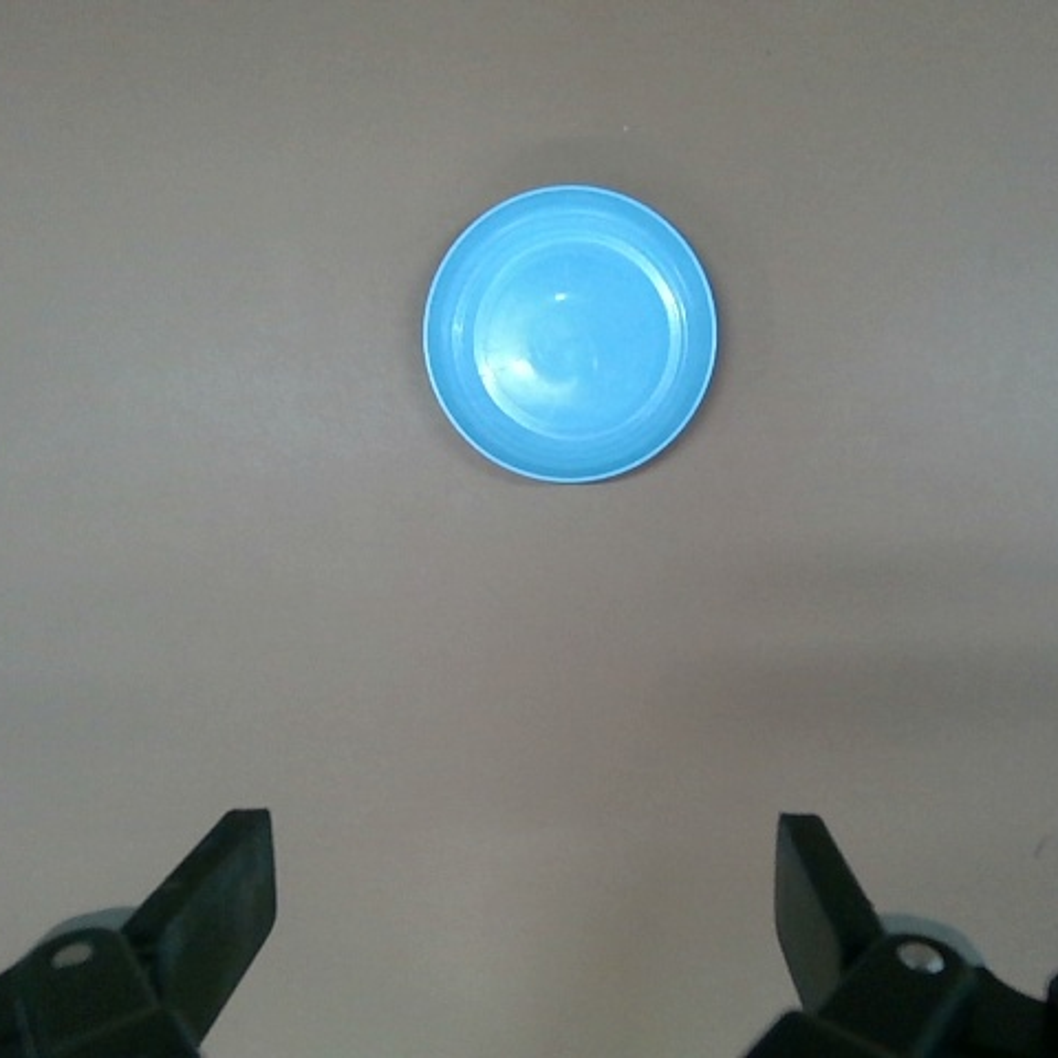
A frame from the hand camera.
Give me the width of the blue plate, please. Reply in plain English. From the image, the width of the blue plate is estimated at 7.8 inches.
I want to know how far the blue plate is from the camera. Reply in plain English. The blue plate is at a depth of 23.6 inches.
